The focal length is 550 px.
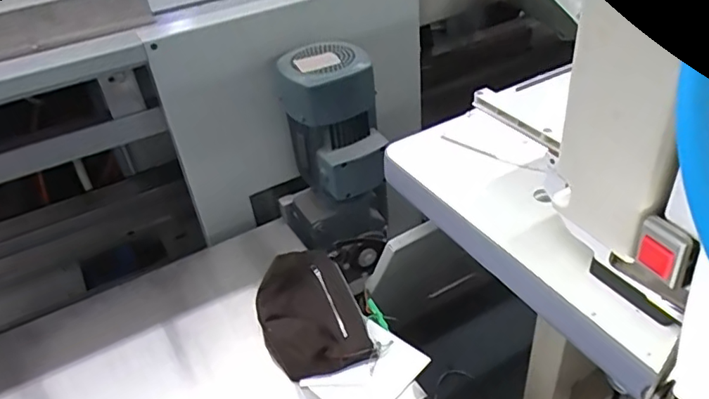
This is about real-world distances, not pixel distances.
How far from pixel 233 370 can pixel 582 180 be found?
741 millimetres

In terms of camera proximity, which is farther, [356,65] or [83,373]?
[356,65]

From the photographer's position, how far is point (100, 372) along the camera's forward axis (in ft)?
2.624

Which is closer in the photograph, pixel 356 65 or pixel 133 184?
pixel 356 65

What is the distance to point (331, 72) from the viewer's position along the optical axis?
891 millimetres

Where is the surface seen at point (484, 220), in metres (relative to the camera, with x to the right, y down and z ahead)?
(0.156, 0.025, 0.656)

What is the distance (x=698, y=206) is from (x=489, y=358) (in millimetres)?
1293

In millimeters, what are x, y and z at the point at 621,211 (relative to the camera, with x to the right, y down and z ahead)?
(98, 4, 203)

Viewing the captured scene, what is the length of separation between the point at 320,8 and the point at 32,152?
1.889 ft

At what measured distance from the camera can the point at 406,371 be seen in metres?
0.740

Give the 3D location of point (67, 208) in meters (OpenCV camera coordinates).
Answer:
(-0.738, 0.023, 1.414)

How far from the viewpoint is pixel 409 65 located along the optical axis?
43.91 inches

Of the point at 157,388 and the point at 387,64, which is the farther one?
the point at 387,64

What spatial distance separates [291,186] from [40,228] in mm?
763

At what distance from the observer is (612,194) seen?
0.204 metres

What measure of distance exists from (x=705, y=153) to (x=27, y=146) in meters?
0.963

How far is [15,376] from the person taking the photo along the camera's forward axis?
0.885 meters

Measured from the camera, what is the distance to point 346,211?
3.462 feet

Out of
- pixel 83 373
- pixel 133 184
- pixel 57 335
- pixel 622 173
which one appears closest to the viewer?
pixel 622 173

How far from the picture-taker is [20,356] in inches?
34.59

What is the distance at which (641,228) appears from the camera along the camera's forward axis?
198 millimetres

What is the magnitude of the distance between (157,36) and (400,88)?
0.467 meters

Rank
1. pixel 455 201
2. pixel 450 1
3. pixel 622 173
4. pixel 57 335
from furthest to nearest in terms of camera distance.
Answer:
pixel 450 1 → pixel 57 335 → pixel 455 201 → pixel 622 173
